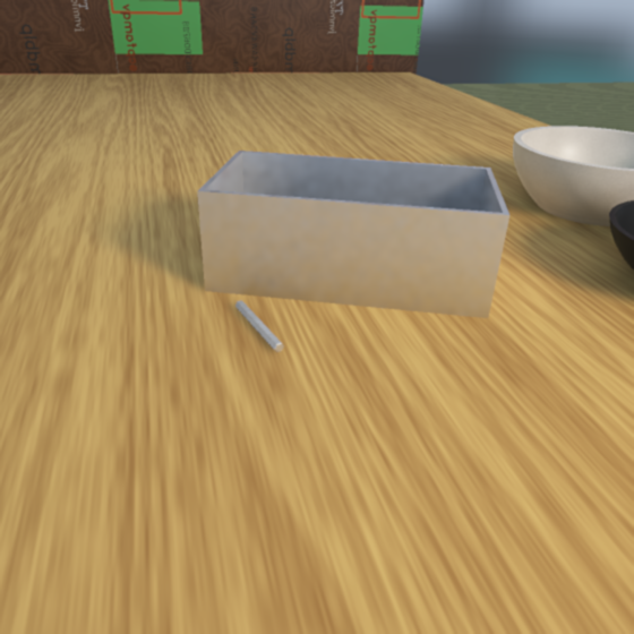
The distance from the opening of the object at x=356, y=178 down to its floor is 2 in.
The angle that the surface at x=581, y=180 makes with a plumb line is 13 degrees.
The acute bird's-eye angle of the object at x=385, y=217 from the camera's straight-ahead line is 83 degrees.
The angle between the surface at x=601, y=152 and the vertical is 21 degrees.
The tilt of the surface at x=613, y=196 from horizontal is 66 degrees.
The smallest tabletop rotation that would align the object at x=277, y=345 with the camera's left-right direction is 60 degrees.
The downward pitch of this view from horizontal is 30 degrees.
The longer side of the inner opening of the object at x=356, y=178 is 5 in.
